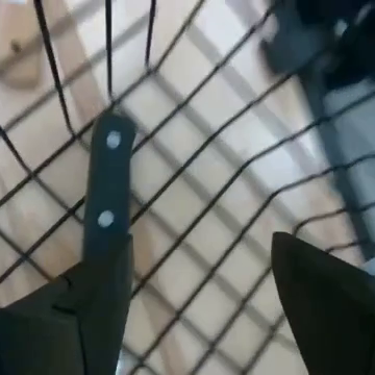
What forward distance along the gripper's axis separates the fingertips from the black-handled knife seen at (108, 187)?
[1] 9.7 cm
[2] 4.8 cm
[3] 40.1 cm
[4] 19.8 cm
[2] 4.8 cm

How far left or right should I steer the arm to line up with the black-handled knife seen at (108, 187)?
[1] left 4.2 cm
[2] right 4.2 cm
[1] left 4.2 cm

